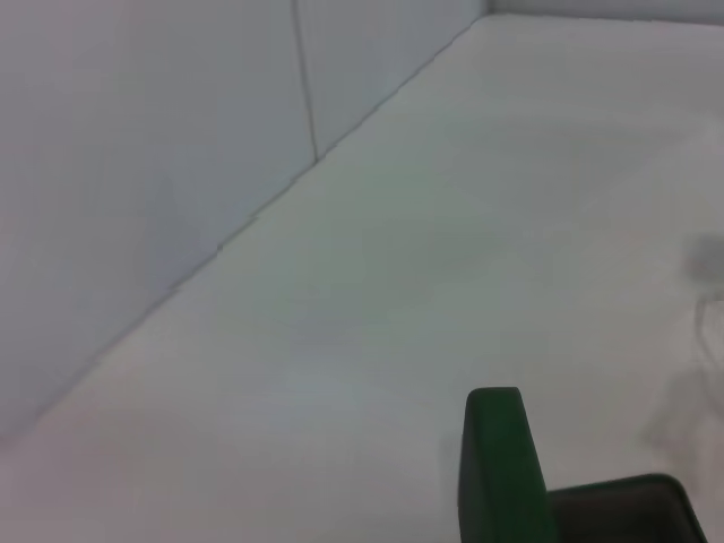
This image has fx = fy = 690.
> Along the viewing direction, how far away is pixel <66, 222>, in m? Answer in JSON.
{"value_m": 0.360}
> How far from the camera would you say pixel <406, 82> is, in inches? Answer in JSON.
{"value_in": 26.4}
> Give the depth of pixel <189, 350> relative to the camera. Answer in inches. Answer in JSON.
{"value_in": 16.0}
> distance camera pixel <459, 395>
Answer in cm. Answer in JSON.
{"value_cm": 35.5}
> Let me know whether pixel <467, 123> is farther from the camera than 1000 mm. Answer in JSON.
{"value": false}
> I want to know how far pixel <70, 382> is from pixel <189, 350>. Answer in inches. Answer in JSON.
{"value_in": 2.6}
